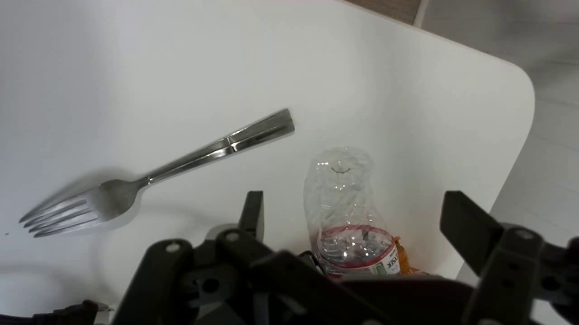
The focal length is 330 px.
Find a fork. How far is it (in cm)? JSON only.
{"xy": [91, 208], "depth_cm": 24.3}
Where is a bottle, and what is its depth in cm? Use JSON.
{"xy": [353, 242], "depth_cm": 33.6}
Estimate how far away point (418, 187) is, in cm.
36.7
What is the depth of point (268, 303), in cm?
9.7
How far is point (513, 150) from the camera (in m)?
0.40
